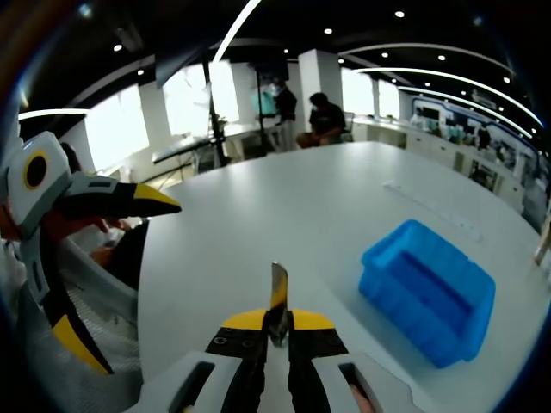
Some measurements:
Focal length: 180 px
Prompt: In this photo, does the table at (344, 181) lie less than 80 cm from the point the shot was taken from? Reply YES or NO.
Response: YES

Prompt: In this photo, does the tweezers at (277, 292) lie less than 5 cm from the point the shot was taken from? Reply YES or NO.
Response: NO

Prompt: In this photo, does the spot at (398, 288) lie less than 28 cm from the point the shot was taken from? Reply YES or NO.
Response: YES

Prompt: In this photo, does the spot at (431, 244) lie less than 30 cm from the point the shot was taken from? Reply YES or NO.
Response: YES

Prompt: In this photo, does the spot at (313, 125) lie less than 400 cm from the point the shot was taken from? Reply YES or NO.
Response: YES

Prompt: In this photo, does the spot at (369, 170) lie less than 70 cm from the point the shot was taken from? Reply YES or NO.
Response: YES

